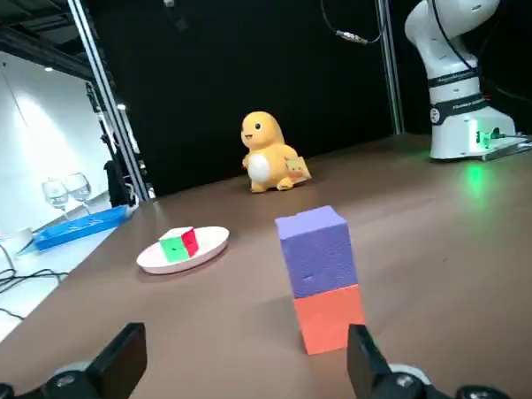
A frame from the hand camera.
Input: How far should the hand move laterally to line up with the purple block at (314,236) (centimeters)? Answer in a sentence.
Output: Measured sideways from the fingers, the position of the purple block at (314,236) is 4.6 centimeters to the right.
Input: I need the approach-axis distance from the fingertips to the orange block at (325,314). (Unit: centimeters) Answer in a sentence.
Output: Measured along the approach axis, the fingertips are short of the orange block at (325,314) by 15.5 centimeters.
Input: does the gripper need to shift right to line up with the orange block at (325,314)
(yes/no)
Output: Yes
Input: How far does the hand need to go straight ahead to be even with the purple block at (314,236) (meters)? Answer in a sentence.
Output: Only counting the approach direction, the purple block at (314,236) is forward of the fingertip plane by 0.142 meters.
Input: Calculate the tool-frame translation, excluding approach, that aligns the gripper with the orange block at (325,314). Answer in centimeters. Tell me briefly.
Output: Shift 5.9 centimeters to the right and 5.9 centimeters down.
